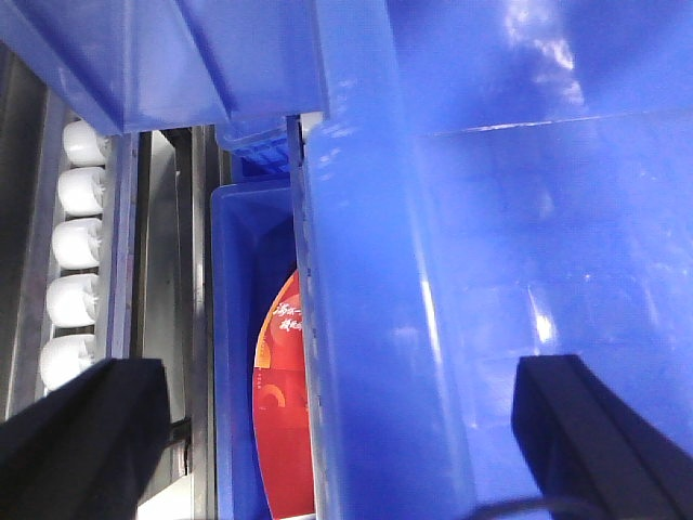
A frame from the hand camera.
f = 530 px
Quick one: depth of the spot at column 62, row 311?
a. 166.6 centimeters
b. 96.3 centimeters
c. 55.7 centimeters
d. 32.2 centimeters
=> d
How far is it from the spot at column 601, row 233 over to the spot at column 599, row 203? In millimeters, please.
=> 17 millimeters
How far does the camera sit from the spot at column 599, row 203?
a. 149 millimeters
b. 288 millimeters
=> b
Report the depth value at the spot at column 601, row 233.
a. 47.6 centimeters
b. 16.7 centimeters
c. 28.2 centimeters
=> c
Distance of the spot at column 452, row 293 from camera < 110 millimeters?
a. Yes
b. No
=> b
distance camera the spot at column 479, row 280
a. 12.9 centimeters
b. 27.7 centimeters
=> b
